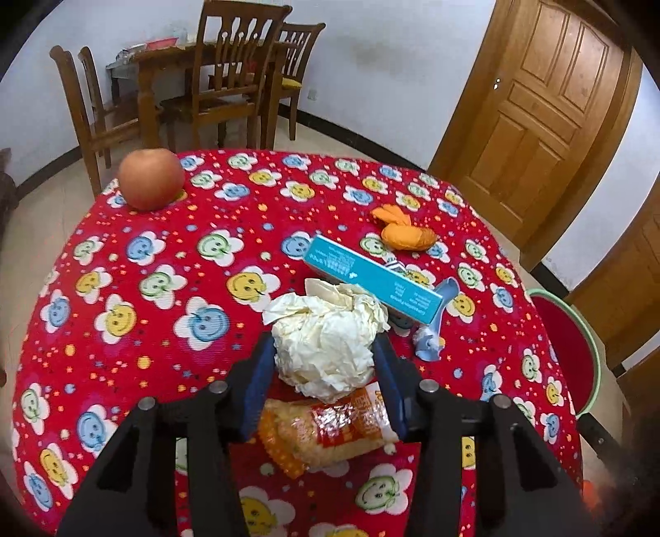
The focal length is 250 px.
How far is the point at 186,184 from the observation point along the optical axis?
253 mm

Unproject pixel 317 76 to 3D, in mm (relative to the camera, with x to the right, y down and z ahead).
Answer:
(-81, -1576, 1585)

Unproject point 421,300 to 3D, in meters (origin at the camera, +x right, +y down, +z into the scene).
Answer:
(0.054, 0.016, 0.137)

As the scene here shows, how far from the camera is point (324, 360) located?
99mm

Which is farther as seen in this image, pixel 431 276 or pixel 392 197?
pixel 392 197

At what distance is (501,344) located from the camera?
0.632ft

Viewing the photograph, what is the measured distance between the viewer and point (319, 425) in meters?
0.116

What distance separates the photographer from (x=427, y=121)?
52.15 inches

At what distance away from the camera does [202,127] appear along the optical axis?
0.869 m

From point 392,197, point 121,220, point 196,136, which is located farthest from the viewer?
point 196,136

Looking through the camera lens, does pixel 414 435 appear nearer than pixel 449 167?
Yes

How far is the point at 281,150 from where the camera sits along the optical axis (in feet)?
5.090

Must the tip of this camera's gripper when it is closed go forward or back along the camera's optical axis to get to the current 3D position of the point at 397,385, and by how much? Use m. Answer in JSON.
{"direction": "back", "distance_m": 0.054}

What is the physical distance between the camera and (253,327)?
165 millimetres

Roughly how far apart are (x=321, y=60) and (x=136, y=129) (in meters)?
1.500

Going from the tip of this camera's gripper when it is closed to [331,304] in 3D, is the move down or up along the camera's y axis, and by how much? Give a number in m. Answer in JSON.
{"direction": "up", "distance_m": 0.020}

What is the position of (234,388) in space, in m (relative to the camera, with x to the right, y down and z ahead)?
(-0.030, 0.038, 0.073)

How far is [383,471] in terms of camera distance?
11.3 cm

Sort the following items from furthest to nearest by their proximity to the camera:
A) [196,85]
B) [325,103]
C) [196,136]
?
[325,103] → [196,136] → [196,85]

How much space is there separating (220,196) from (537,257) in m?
1.785

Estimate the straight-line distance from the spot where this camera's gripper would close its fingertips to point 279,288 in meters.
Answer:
0.072

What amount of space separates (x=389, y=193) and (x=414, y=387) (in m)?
0.290

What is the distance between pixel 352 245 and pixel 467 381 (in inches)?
6.17

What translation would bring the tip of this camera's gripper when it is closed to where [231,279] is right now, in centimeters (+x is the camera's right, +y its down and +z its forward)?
(-7.2, -3.0, 5.2)

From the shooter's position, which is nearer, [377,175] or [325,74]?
[377,175]

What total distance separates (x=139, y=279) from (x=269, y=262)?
11.2 centimetres

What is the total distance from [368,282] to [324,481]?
12.1 cm
